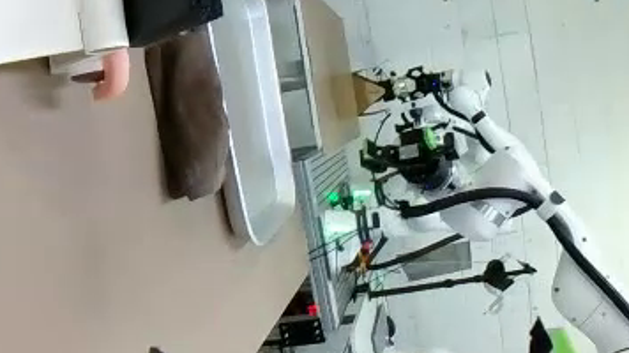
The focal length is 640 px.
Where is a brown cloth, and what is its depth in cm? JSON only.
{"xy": [186, 85], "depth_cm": 60.9}
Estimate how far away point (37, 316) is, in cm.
36.7
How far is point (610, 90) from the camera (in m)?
3.986
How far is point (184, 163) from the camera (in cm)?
59.5
